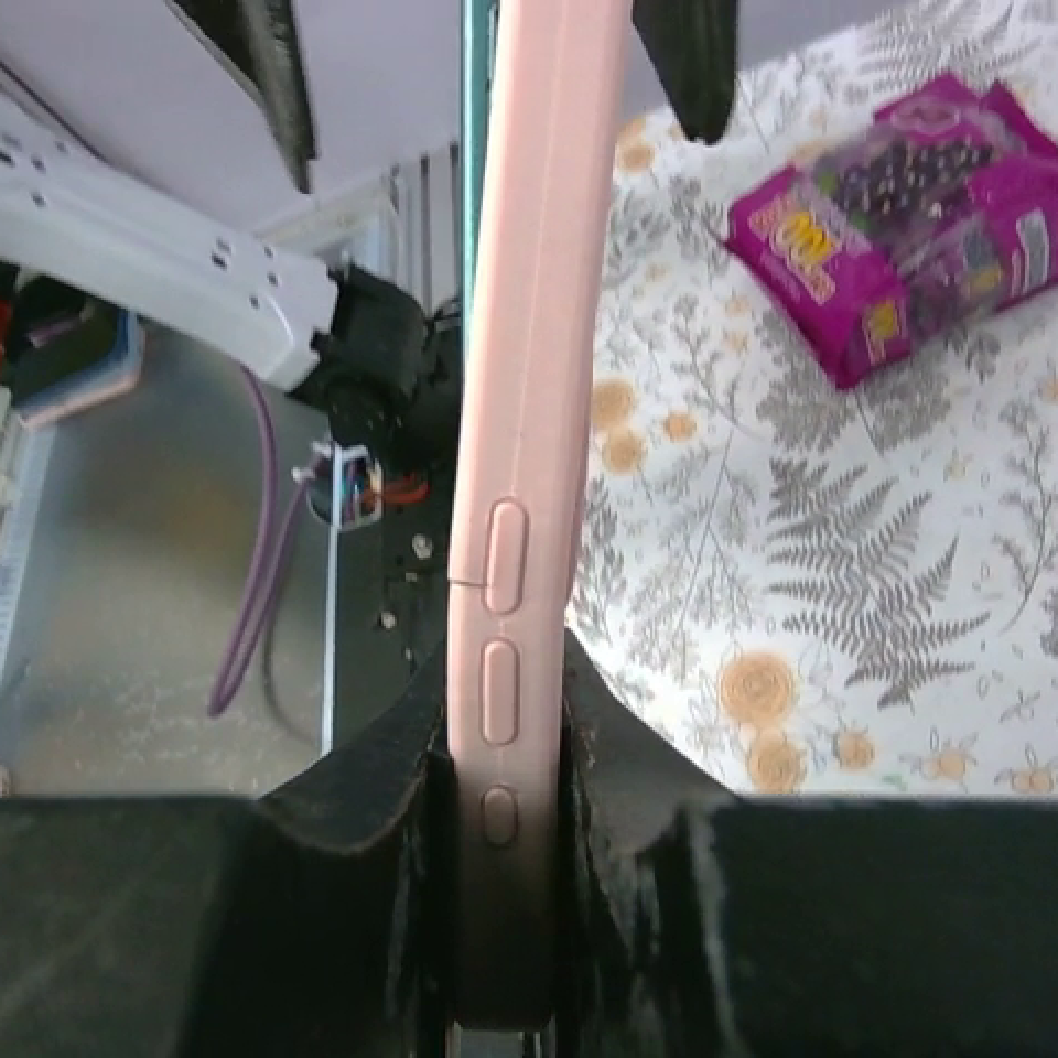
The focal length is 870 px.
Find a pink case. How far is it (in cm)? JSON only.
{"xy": [560, 49], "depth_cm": 7.7}
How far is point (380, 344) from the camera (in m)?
0.50
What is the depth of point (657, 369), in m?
0.57
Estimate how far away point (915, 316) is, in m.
0.47
